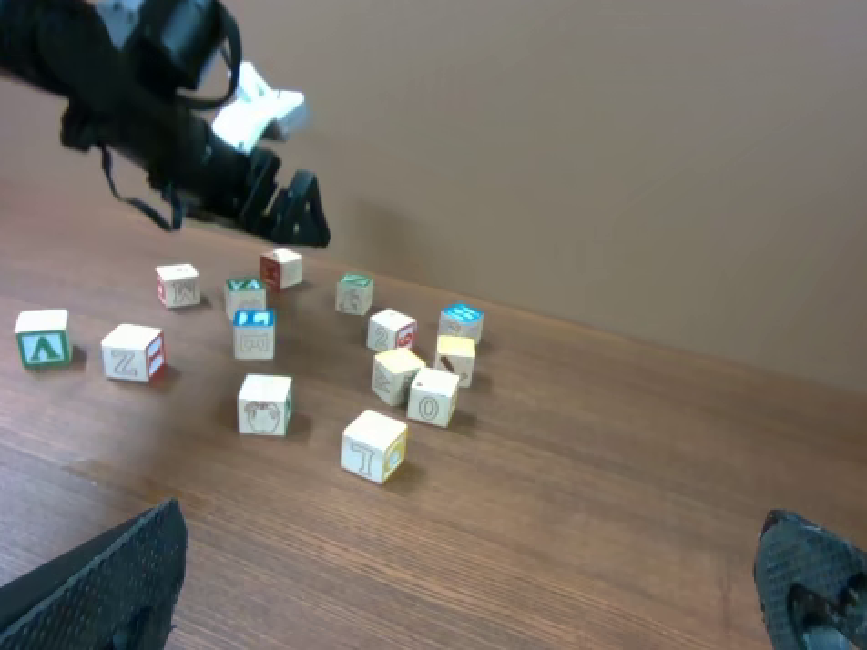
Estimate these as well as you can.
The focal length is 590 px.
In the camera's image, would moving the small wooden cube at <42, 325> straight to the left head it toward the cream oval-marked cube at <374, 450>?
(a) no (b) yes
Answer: (a)
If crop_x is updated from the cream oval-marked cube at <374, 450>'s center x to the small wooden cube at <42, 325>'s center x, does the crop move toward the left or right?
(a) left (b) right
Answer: (a)
